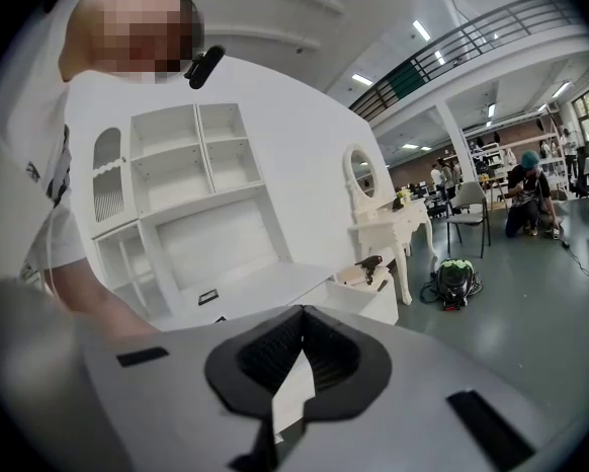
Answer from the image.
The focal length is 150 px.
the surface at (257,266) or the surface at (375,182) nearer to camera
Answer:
surface at (257,266)
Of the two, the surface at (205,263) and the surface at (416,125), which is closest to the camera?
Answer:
surface at (205,263)
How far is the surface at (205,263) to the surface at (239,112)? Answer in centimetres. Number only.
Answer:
101.7
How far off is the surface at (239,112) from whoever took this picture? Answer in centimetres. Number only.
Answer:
82.2
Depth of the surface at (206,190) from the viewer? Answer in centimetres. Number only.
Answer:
92.3
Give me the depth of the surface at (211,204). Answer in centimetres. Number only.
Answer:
86.1
